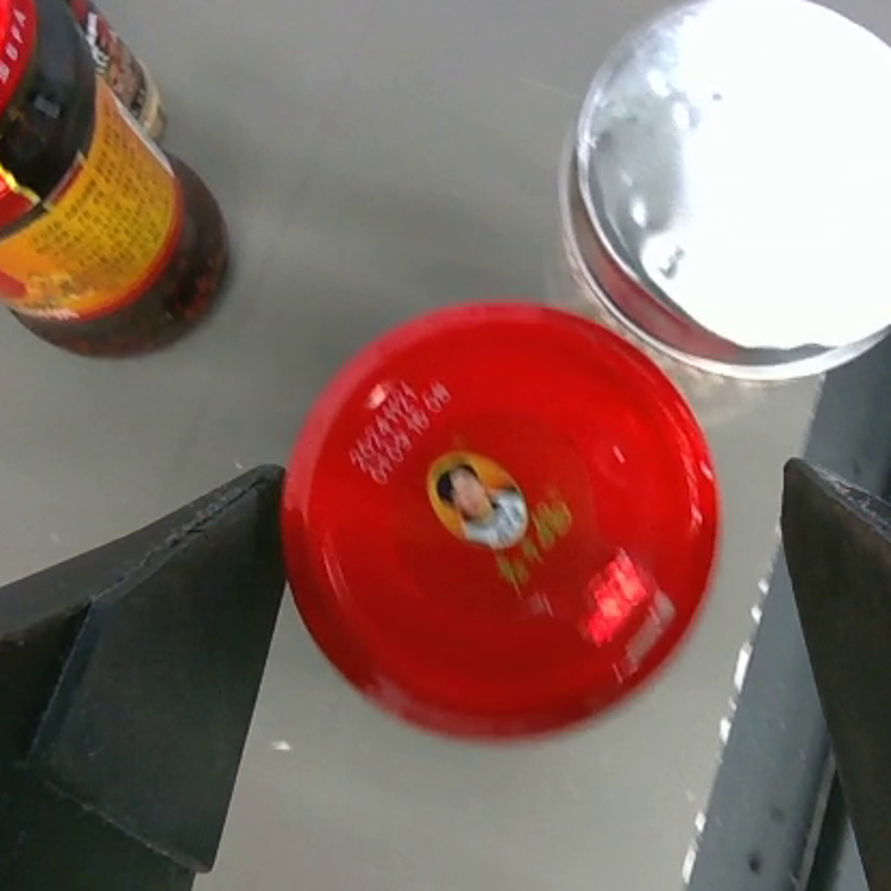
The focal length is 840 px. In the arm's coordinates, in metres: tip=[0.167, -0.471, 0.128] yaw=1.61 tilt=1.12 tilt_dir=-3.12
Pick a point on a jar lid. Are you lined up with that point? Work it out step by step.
Jar lid: pixel (501, 492)
Going straight down, the gripper lands at: (533, 484)
Gap right in the image ≈ -0.006 m
Gap up in the image ≈ -0.005 m
Image right, in the arm's axes = (cos(yaw), sin(yaw)) = (cos(1.61), sin(1.61)) = (-0.039, 0.999)
Image up, in the arm's axes = (-sin(yaw), cos(yaw)) = (-0.999, -0.039)
Move = gap right × image right + gap up × image up = -0.006 × (-0.039, 0.999) + (-0.005) × (-0.999, -0.039) = (0.005, -0.006) m
Target = tip + move = (0.167, -0.471) + (0.005, -0.006) = (0.172, -0.477) m
Distance to move = √(0.005² + (-0.006)²) = 0.008 m
Lined up (within 0.02 m)? 0.008 < 0.02, so yes
